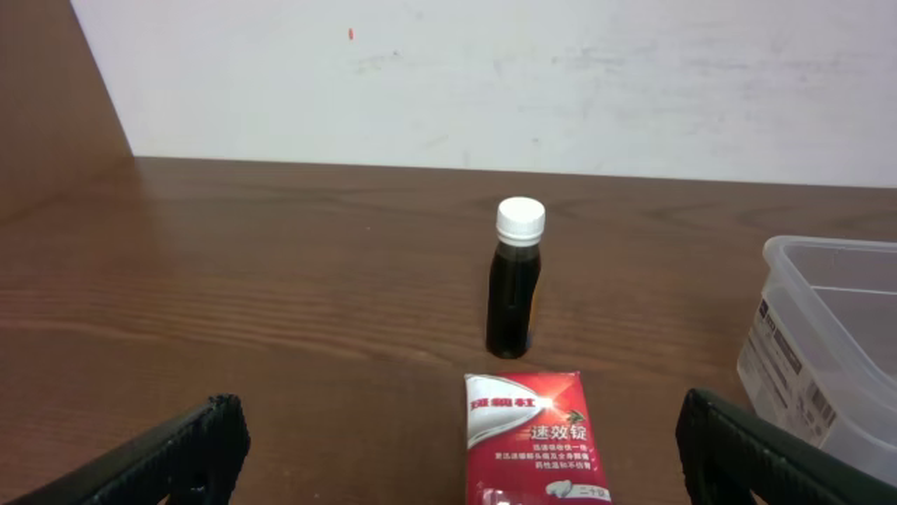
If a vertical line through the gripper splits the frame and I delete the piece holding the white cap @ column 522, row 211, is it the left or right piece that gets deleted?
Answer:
right
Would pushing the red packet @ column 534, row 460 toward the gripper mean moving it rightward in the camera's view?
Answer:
no
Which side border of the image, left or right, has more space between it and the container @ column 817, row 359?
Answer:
left
